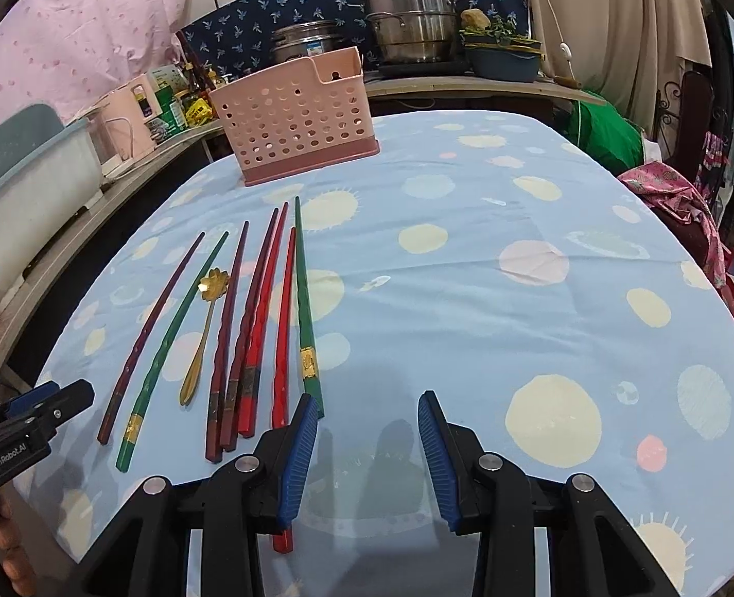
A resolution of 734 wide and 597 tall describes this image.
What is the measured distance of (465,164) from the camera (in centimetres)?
30.8

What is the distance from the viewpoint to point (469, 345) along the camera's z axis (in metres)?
0.16

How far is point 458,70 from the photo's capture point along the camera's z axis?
762 millimetres

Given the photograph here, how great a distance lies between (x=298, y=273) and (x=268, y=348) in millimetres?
63

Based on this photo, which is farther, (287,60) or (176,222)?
(287,60)

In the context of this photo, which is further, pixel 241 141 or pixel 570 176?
pixel 241 141

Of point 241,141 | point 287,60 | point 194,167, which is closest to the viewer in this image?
point 241,141

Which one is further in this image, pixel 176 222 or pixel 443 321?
pixel 176 222

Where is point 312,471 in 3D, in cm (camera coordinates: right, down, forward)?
(-2.4, 7.6, 12.5)

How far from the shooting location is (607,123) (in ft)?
2.21

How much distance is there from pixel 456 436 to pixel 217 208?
0.38 m

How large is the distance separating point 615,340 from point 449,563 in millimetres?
141

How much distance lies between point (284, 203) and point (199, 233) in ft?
0.34

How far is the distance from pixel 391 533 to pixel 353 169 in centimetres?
34.2

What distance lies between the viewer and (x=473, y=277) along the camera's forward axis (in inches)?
7.45

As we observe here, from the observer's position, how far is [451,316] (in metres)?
0.17

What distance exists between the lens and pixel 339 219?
26.7 cm

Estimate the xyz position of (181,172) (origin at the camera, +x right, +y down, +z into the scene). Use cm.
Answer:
(-48.4, -34.0, 69.2)

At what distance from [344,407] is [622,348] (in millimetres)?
154

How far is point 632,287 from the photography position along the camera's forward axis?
0.16 m

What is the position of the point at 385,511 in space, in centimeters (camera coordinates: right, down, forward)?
(0.8, 8.5, 10.7)

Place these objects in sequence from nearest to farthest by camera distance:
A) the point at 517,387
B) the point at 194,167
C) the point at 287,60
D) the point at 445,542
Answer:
the point at 445,542 → the point at 517,387 → the point at 194,167 → the point at 287,60

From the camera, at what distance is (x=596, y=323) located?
5.76 inches
